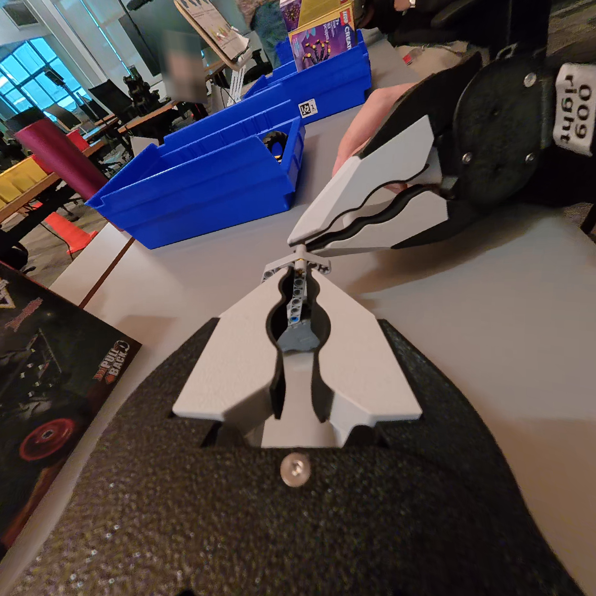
Quick one: pixel (224, 343) or pixel (497, 353), which is farther out from the camera?

Pixel (497, 353).

Quick one: pixel (52, 321) or pixel (149, 93), which is farther out from the camera?

Pixel (149, 93).

Quick one: pixel (457, 42) or pixel (499, 185), which is farther out from the camera?

Pixel (457, 42).

How much is the distance from pixel (497, 353) to pixel (499, 185)?

104 mm.

Estimate how far pixel (224, 343) lies from pixel (52, 321) in the physical scene.

221 mm.

Camera-to-pixel (332, 377) range?

74 mm.

Tell me the distance between pixel (457, 42) and pixel (332, 377).

1195 mm.

